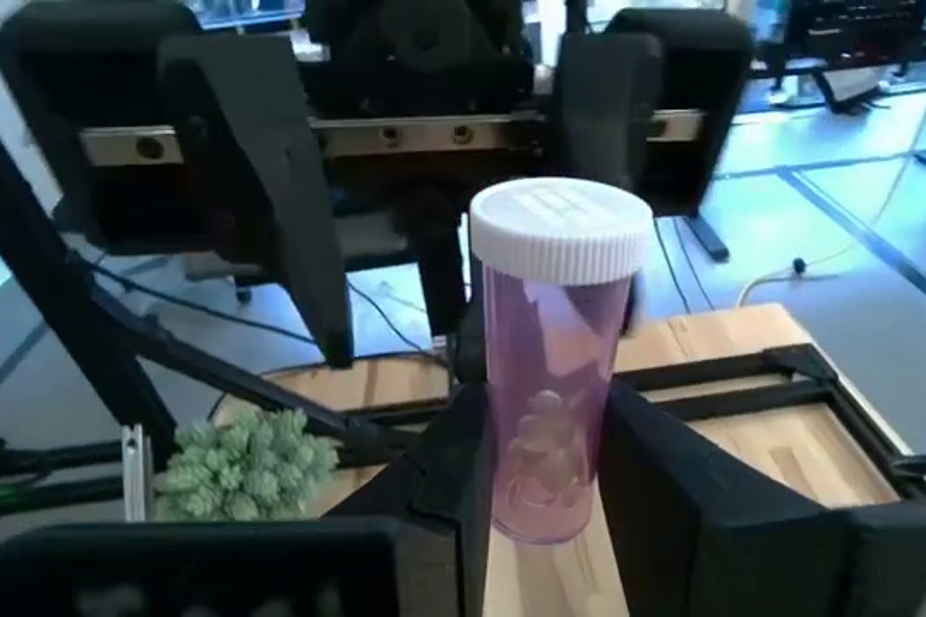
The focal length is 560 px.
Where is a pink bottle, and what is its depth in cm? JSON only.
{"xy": [559, 228], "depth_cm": 7.8}
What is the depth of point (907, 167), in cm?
285.3
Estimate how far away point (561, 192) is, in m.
0.089
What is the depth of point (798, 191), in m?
2.747
